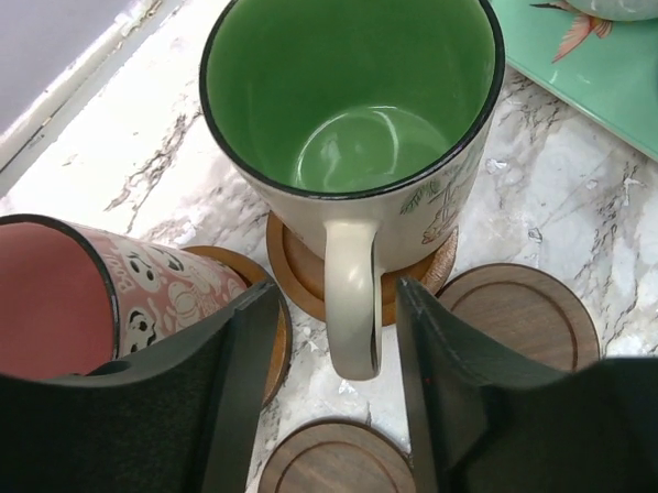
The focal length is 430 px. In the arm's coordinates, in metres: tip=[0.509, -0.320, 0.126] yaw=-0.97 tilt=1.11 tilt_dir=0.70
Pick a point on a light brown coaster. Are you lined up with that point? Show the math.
Light brown coaster: pixel (341, 457)
Spot straight below the gripper: (335, 288)
Offset right in the image ≈ -0.018 m
Offset up in the image ≈ -0.080 m
Image right, in the arm's axes = (cos(yaw), sin(yaw)) = (cos(-0.97), sin(-0.97)) = (0.565, -0.825)
Image up, in the arm's axes = (-sin(yaw), cos(yaw)) = (0.825, 0.565)
Move = offset right · image right + offset up · image up = -0.018 · (0.565, -0.825) + (-0.080) · (0.825, 0.565) = (-0.076, -0.030) m
Goal = tip + move = (0.509, -0.320) + (-0.076, -0.030) = (0.433, -0.350) m
Length of the move = √((-0.076)² + (-0.030)²) = 0.082 m
Lined up (within 0.02 m)? 0.082 ≥ 0.02, so no
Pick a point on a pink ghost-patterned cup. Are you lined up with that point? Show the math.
Pink ghost-patterned cup: pixel (111, 278)
Spot straight below the gripper: (335, 288)
Offset right in the image ≈ -0.068 m
Offset up in the image ≈ 0.002 m
Image right, in the arm's axes = (cos(yaw), sin(yaw)) = (cos(-0.97), sin(-0.97)) = (0.565, -0.825)
Image up, in the arm's axes = (-sin(yaw), cos(yaw)) = (0.825, 0.565)
Move = offset right · image right + offset up · image up = -0.068 · (0.565, -0.825) + 0.002 · (0.825, 0.565) = (-0.037, 0.057) m
Goal = tip + move = (0.509, -0.320) + (-0.037, 0.057) = (0.472, -0.263) m
Length of the move = √((-0.037)² + 0.057²) = 0.068 m
Lined up (within 0.02 m)? 0.068 ≥ 0.02, so no
